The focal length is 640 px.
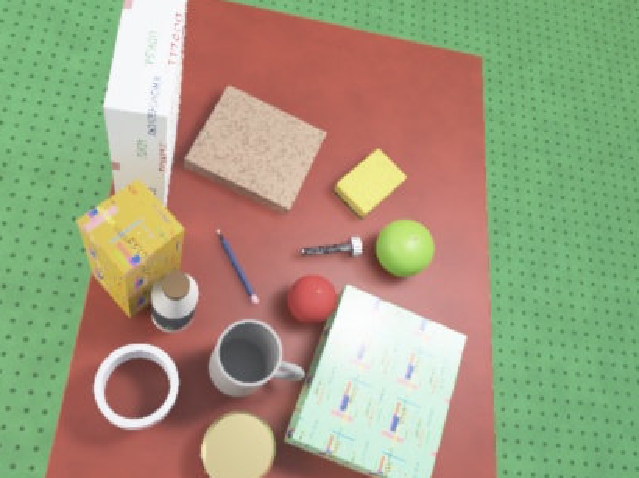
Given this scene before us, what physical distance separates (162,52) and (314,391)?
0.42 metres

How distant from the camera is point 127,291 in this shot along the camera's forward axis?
0.68 m

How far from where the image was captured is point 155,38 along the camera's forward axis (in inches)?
24.36

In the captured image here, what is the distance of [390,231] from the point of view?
854 millimetres

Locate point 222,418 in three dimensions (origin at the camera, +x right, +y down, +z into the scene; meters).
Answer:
(-0.113, 0.208, 0.749)

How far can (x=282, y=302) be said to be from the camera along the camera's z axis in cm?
84.8

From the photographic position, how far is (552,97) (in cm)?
207.1

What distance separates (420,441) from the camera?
77.0 centimetres

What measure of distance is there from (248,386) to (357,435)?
0.15 metres

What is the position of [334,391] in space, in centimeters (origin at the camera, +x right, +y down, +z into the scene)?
(1.7, 18.1, 76.6)

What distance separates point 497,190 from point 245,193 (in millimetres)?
1200

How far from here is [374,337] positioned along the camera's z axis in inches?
31.54

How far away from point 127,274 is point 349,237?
344 millimetres

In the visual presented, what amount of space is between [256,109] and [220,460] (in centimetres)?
47.1

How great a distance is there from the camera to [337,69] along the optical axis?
3.272 ft

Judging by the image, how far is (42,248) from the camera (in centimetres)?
152.7

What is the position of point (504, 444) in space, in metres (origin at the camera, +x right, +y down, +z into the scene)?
(0.466, 0.519, 1.633)
